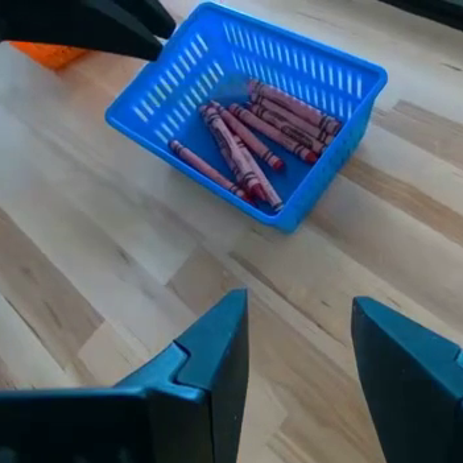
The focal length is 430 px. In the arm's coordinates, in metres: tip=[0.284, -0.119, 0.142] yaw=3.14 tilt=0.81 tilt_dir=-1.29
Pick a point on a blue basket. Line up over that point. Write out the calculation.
Blue basket: pixel (228, 48)
Spot straight below the gripper: (365, 373)
Offset right in the image: about -0.078 m
Offset up in the image: about 0.235 m
Image right, in the arm's axes = (cos(yaw), sin(yaw)) = (cos(3.14), sin(3.14)) = (-1.000, 0.002)
Image up, in the arm's axes = (-sin(yaw), cos(yaw)) = (-0.002, -1.000)
Move = offset right * image right + offset up * image up = -0.078 * (-1.000, 0.002) + 0.235 * (-0.002, -1.000) = (0.078, -0.235) m
New position = tip + move = (0.284, -0.119) + (0.078, -0.235) = (0.362, -0.354) m
Distance to move = sqrt(0.078^2 + (-0.235)^2) = 0.248 m
Lined up already (within 0.02 m)? 0.248 >= 0.02, so no
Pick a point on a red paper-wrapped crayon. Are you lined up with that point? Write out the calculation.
Red paper-wrapped crayon: pixel (255, 144)
Spot straight below the gripper: (365, 373)
Offset right in the image: about -0.062 m
Offset up in the image: about 0.157 m
Image right, in the arm's axes = (cos(yaw), sin(yaw)) = (cos(3.14), sin(3.14)) = (-1.000, 0.002)
Image up, in the arm's axes = (-sin(yaw), cos(yaw)) = (-0.002, -1.000)
Move = offset right * image right + offset up * image up = -0.062 * (-1.000, 0.002) + 0.157 * (-0.002, -1.000) = (0.062, -0.157) m
New position = tip + move = (0.284, -0.119) + (0.062, -0.157) = (0.346, -0.276) m
Distance to move = sqrt(0.062^2 + (-0.157)^2) = 0.169 m
Lined up (within 0.02 m)? 0.169 >= 0.02, so no
